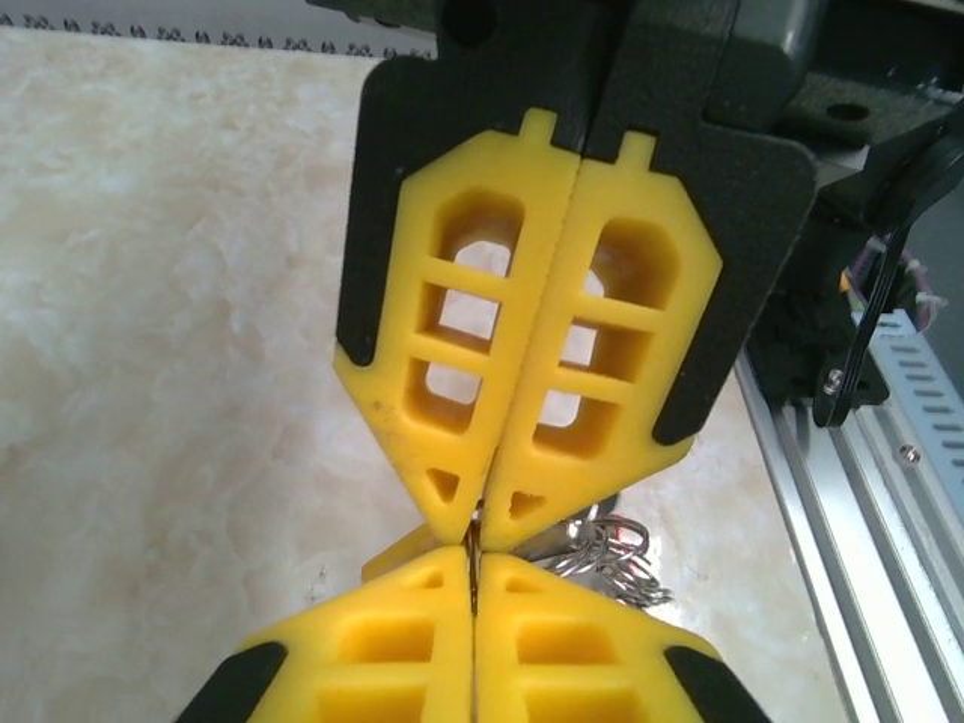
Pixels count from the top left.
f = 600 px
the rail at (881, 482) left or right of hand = right
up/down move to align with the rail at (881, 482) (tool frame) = down by 0.11m
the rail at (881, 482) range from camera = 0.30m
